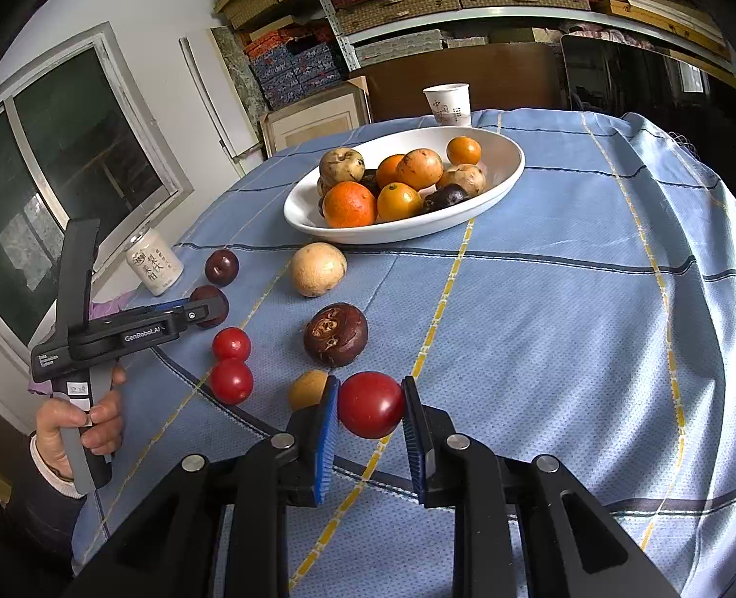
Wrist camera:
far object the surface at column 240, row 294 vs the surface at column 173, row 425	The surface at column 240, row 294.
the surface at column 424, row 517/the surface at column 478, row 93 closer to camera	The surface at column 424, row 517.
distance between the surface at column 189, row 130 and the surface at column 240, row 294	1405 mm.
